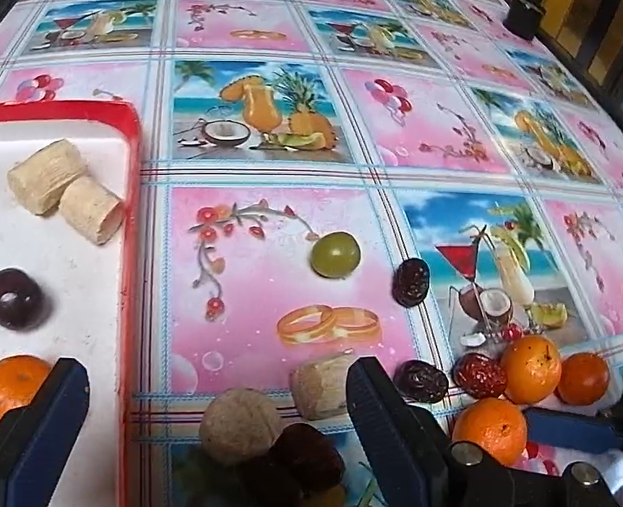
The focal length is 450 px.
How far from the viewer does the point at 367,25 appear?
0.47 metres

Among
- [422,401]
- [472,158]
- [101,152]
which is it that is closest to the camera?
[422,401]

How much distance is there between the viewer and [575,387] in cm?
21.5

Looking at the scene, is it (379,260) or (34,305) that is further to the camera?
(379,260)

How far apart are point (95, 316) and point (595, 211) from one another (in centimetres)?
41.3

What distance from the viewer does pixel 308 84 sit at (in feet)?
1.16

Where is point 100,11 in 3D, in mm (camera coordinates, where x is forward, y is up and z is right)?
(381, 259, -210)

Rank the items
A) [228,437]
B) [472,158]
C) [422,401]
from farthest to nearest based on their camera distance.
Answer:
[472,158] > [422,401] > [228,437]

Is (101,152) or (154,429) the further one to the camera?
(101,152)

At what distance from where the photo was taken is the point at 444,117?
37.3cm

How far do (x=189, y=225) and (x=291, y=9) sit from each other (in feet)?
1.11

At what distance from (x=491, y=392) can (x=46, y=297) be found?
0.23 m

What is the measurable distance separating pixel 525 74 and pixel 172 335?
541mm

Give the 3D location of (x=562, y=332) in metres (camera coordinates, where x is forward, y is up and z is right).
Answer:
(0.261, -0.051, 0.171)

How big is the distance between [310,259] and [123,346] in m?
0.11

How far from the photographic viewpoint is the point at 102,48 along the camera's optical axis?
0.33 meters

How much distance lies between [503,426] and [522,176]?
24.1cm

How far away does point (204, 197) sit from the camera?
0.837 ft

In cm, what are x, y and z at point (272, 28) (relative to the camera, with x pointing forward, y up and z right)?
(40.9, 22.6, -3.1)

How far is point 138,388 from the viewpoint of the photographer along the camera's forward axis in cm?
17.9

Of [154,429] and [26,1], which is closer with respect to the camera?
[154,429]

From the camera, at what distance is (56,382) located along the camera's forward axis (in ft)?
0.30

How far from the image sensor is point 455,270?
0.878ft
